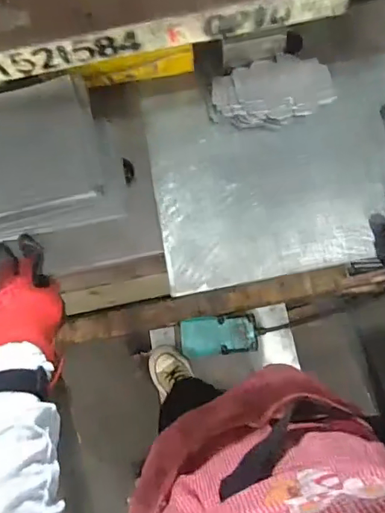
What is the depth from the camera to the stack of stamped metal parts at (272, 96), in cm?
58.1
